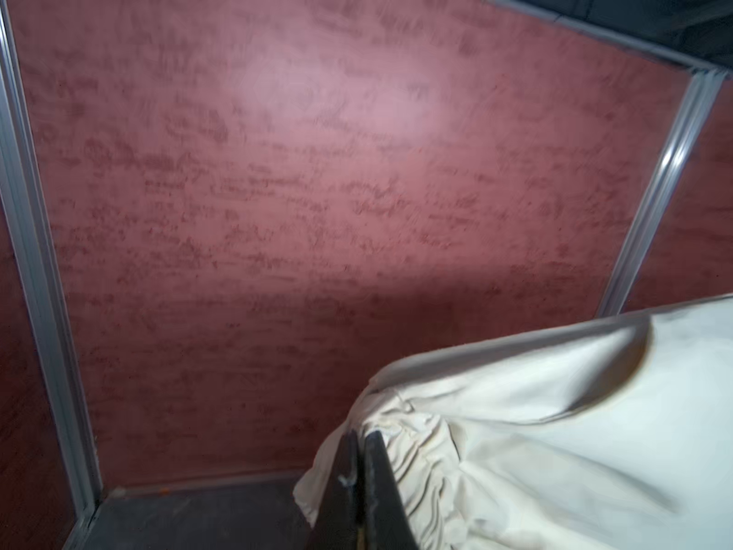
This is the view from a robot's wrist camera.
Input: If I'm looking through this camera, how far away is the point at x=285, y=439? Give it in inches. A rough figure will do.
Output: Approx. 29 in.
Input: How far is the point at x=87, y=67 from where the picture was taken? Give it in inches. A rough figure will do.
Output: Approx. 16 in.
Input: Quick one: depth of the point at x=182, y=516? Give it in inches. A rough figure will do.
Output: Approx. 24 in.
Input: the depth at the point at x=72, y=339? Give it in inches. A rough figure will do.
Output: Approx. 21 in.
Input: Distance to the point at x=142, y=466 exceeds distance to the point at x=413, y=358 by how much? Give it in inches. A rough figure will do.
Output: Approx. 21 in.
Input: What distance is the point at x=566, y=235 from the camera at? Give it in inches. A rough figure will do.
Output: Approx. 28 in.
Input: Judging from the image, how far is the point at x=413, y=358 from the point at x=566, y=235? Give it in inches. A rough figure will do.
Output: Approx. 29 in.
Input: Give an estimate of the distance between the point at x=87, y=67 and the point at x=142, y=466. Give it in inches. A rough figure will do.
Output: Approx. 28 in.
